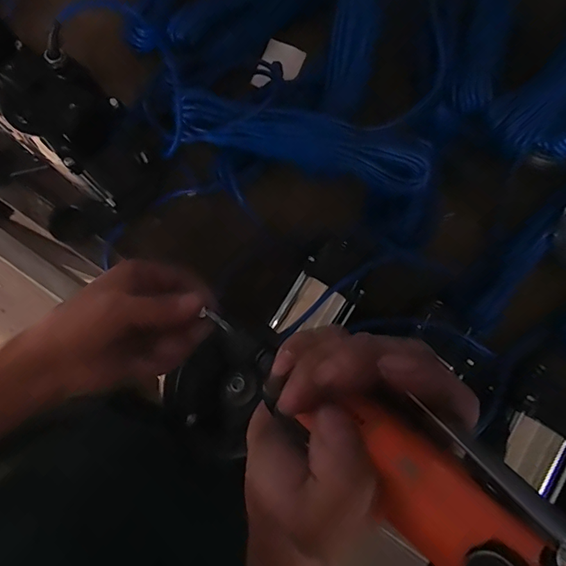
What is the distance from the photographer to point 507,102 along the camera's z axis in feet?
2.00

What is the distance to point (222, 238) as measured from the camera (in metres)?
0.64

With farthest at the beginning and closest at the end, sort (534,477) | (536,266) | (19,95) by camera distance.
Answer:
(536,266)
(534,477)
(19,95)

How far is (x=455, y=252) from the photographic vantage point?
662 mm

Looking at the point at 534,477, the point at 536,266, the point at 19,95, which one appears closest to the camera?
the point at 19,95

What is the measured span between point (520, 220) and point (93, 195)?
0.57 m

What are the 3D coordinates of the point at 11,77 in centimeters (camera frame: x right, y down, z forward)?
(-24.8, -18.8, 37.7)

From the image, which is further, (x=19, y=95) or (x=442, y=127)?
(x=442, y=127)

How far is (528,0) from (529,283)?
0.43 meters

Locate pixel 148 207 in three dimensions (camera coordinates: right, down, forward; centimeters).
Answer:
(-18.8, -10.6, 60.5)

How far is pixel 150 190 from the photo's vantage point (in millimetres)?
595

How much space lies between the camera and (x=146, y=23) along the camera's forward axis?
63.4 cm

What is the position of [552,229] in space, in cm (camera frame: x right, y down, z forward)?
(35.6, -7.5, 63.1)

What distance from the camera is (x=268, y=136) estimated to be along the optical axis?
584 millimetres

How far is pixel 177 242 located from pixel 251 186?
13.1 centimetres

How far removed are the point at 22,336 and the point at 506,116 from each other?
62.3cm

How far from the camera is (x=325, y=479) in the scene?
0.18 metres

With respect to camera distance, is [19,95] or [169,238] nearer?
[19,95]

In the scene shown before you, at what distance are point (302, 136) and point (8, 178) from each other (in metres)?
0.42

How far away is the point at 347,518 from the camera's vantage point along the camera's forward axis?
182 mm

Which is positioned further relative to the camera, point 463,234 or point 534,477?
point 463,234

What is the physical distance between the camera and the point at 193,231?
24.80 inches

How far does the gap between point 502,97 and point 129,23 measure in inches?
21.17
